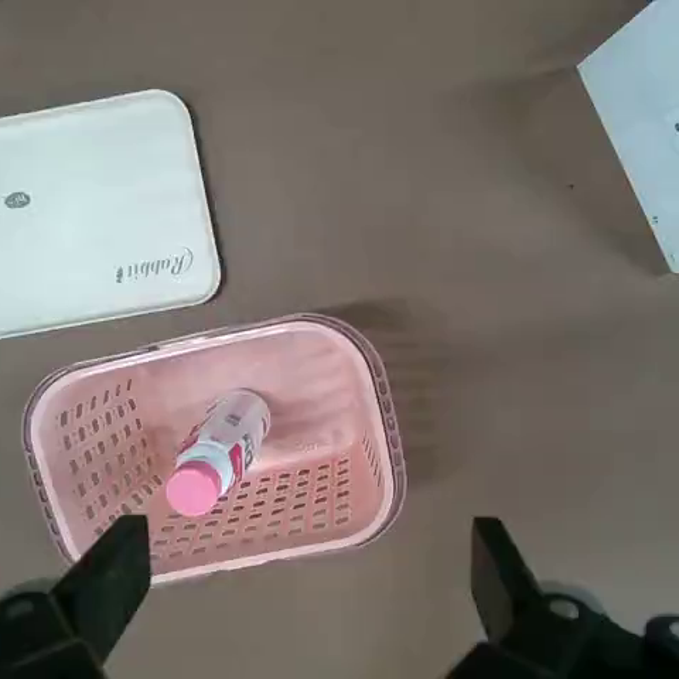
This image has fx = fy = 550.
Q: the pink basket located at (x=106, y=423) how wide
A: 7.9 inches
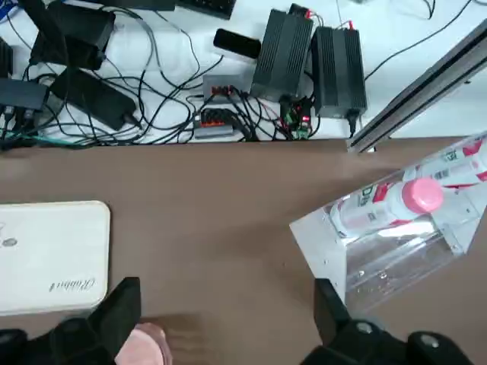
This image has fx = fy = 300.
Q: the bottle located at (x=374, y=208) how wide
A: 2.2 inches
